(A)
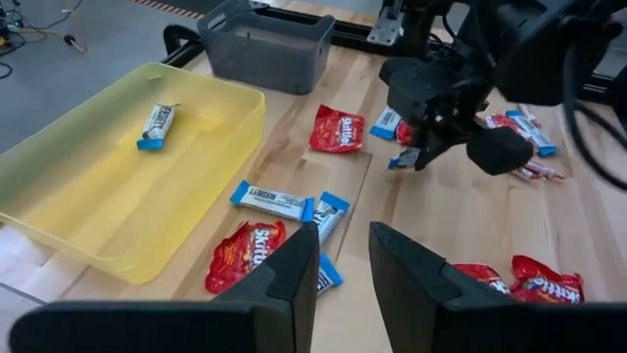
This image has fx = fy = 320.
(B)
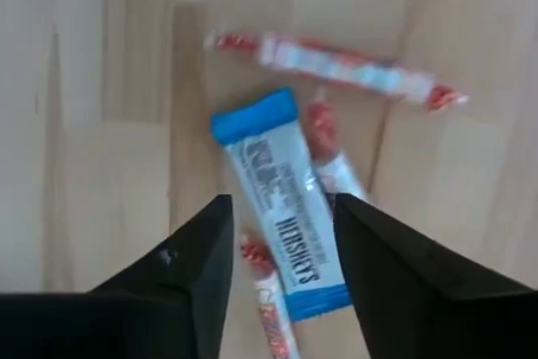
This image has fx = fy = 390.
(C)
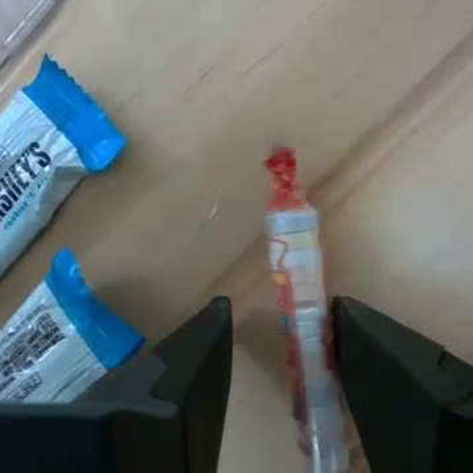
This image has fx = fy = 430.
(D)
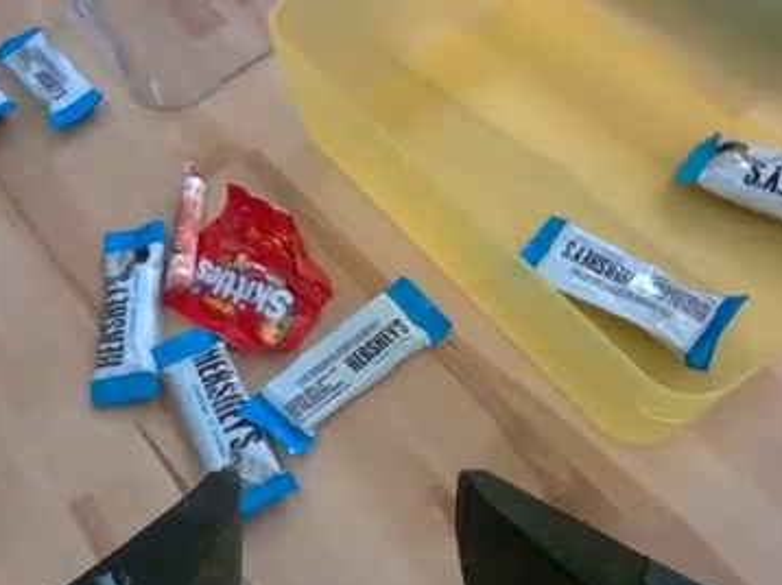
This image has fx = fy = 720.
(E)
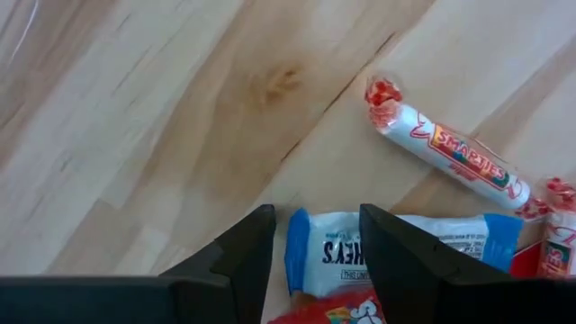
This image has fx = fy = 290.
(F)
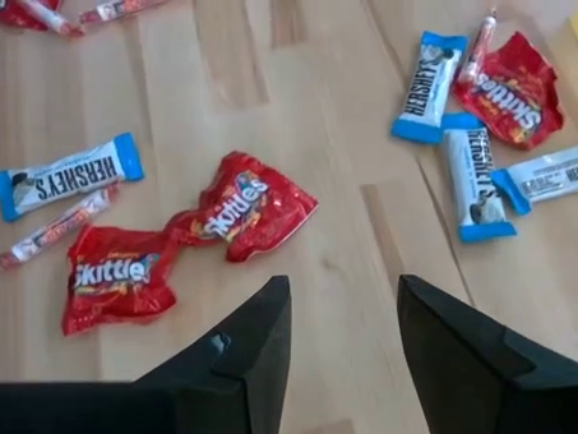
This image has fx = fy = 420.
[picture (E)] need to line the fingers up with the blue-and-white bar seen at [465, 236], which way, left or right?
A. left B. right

B

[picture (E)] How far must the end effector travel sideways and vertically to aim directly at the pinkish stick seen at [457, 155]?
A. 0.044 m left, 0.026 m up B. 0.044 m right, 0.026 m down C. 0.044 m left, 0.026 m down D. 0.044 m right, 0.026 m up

D

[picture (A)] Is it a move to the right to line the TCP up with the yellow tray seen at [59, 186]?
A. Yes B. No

B

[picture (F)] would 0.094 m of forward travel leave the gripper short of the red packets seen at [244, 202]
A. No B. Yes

B

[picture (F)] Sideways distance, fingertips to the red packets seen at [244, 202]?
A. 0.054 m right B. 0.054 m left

B

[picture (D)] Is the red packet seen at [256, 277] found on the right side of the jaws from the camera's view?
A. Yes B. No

B

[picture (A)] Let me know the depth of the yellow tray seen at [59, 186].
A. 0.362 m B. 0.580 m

A

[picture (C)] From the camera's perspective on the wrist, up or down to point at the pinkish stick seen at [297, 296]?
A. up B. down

A

